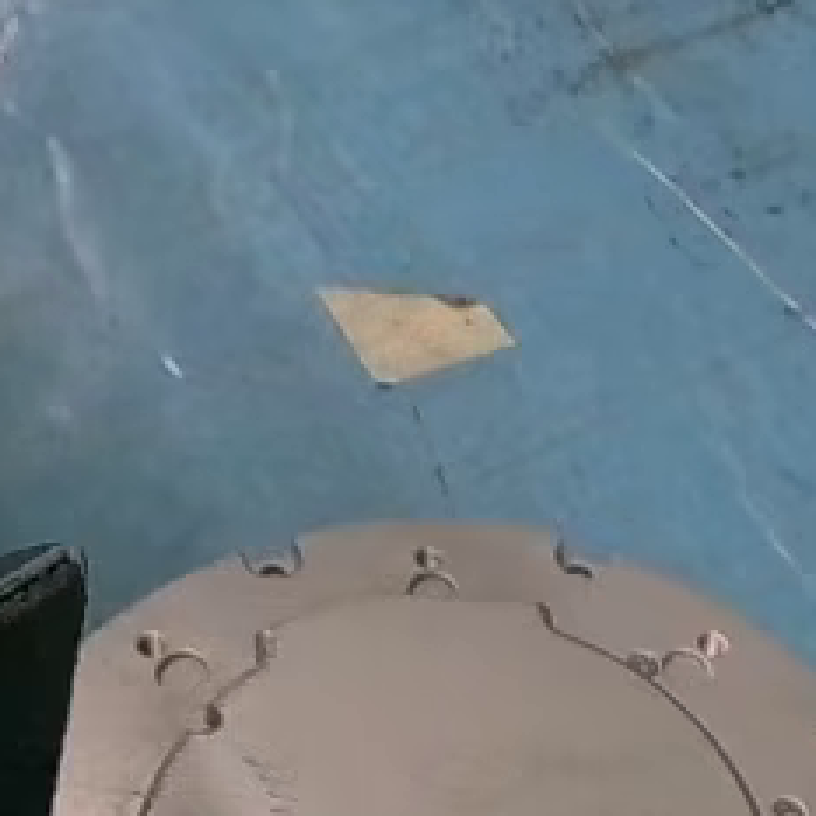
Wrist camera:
Tip to tip, the small pale scrap seen at column 418, row 334 measures about 0.029 metres.
